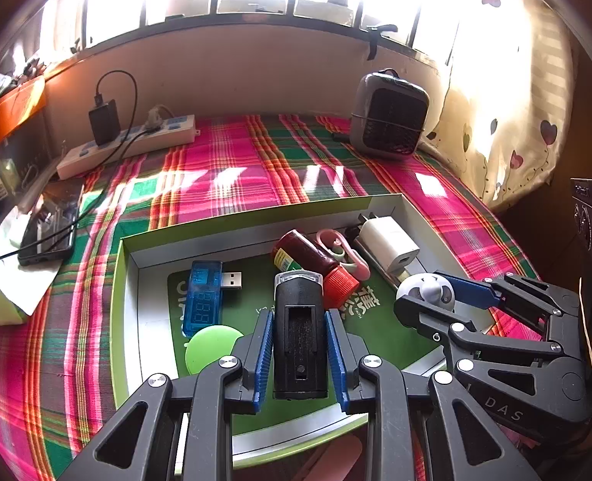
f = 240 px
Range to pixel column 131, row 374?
3.7in.
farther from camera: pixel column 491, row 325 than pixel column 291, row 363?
Yep.
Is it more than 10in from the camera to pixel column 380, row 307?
Nope.
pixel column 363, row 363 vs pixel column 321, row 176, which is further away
Pixel column 321, row 176.
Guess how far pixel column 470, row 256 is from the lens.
8.7in.
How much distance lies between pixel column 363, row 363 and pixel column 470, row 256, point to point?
9.2in.
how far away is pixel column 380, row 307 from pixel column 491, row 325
3.7in.
